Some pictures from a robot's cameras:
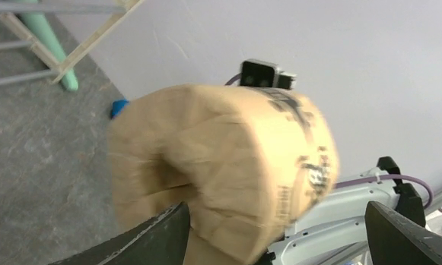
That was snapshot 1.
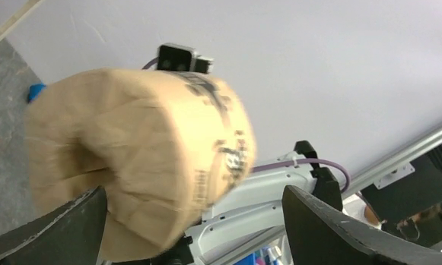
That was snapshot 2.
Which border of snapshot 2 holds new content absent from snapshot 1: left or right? Right
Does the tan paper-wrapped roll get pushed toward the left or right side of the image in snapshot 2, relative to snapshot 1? Left
